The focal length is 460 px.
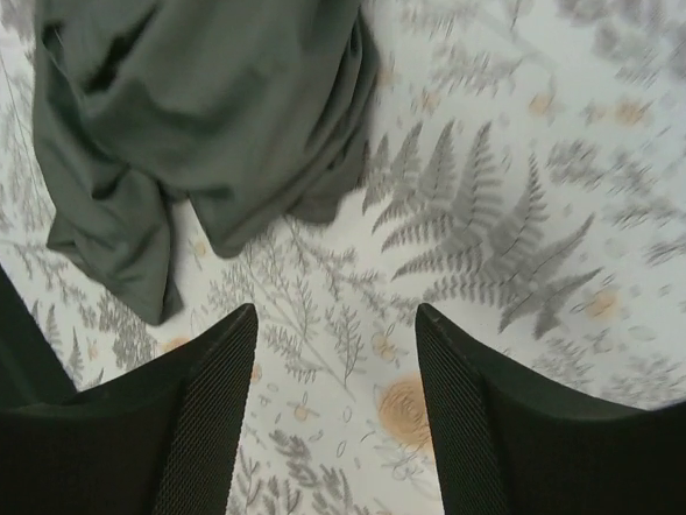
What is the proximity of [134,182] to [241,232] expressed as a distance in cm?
8.1

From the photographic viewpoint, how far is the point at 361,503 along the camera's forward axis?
297mm

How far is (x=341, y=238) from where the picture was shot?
0.283m

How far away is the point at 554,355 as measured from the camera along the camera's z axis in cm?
24.7

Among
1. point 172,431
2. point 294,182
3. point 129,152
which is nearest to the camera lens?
point 172,431

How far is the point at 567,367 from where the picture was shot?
24.5 centimetres

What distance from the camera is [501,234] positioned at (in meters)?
0.251

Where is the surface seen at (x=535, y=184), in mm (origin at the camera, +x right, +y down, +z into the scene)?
(102, -39, 242)

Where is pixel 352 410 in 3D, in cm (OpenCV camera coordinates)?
(0.6, 9.8, 29.3)

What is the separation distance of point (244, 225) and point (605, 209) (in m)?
0.193

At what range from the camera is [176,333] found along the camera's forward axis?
33.7 cm

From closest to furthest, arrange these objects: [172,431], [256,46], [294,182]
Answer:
[172,431], [256,46], [294,182]

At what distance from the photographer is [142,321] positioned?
0.319 m

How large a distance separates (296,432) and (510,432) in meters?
0.265

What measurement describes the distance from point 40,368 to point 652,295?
0.457 meters

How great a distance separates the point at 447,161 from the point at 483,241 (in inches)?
1.94

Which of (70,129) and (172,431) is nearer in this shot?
(172,431)

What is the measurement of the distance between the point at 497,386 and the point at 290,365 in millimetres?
238

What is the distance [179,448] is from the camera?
79 millimetres

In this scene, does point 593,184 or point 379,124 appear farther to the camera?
point 379,124

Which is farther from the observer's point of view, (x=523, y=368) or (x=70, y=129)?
(x=70, y=129)

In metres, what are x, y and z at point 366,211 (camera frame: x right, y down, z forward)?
(0.014, -0.028, 0.276)

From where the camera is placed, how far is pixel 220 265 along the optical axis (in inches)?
12.46
